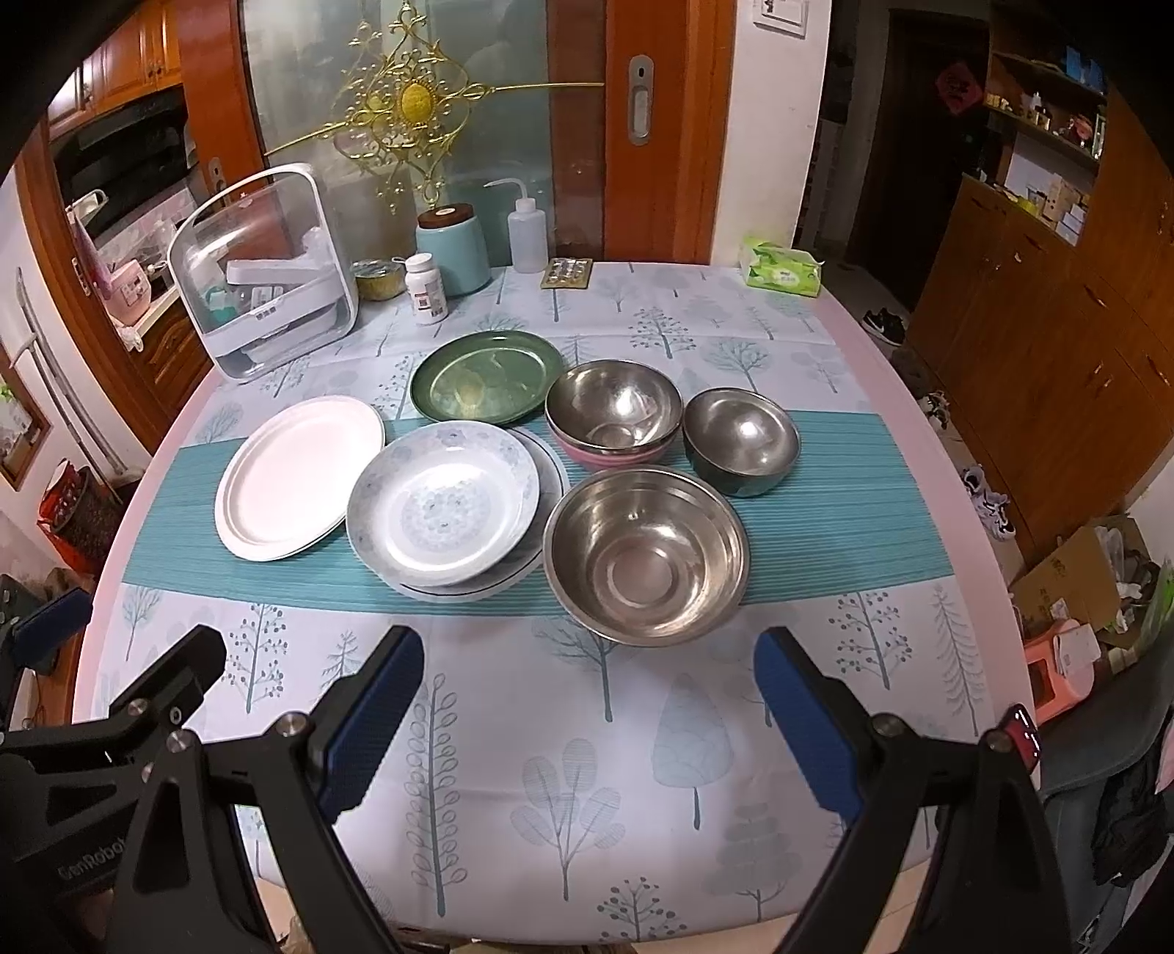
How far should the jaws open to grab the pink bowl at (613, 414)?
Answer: About 12.0 cm
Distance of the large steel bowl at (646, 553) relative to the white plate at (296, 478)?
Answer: About 38.6 cm
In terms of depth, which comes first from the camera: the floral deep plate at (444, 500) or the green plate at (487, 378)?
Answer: The floral deep plate
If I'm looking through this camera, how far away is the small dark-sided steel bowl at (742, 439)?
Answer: About 40.7 cm
